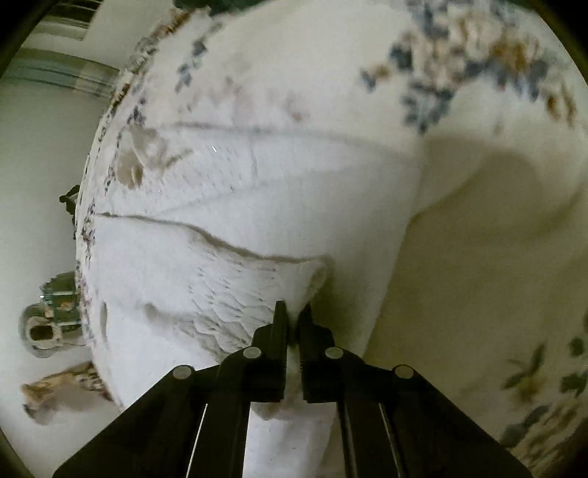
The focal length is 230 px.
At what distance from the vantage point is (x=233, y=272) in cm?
17.1

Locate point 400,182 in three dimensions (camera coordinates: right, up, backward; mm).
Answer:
(71, 44, -132)

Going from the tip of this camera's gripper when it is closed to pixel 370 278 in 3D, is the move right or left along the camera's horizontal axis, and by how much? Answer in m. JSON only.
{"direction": "right", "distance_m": 0.049}

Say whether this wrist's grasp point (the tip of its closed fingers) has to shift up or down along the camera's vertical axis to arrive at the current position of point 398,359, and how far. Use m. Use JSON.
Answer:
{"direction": "down", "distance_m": 0.038}

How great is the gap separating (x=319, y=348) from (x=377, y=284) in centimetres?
6.8

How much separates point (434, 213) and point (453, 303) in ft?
0.20

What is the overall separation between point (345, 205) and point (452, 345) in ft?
0.40

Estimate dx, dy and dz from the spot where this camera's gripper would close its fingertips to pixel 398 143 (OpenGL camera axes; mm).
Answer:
(73, 110, -3)

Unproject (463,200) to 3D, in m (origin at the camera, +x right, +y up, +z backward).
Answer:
(0.112, 0.031, -0.114)

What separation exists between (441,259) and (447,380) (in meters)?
0.09

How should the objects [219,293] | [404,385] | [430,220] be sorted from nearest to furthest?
[404,385]
[430,220]
[219,293]

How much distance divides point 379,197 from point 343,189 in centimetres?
2.5

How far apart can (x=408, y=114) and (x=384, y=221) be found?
8.5cm

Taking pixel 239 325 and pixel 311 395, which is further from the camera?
pixel 239 325

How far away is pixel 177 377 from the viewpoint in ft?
0.22

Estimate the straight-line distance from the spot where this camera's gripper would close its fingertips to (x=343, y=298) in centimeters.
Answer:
3.5

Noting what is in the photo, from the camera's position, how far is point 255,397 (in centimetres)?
6.9

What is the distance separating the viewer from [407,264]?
0.13 m

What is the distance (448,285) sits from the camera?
117mm

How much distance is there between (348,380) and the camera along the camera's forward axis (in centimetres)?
6.8

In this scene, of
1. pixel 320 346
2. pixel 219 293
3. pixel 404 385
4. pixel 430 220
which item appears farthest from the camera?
pixel 219 293

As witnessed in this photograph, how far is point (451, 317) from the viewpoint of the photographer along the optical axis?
11.4 centimetres

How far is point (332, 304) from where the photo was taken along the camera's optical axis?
14.4 centimetres

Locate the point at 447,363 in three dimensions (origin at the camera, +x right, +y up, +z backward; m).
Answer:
(0.104, -0.077, -0.111)

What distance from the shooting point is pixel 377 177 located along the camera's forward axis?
0.14 m

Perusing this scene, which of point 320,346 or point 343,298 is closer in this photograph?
point 320,346
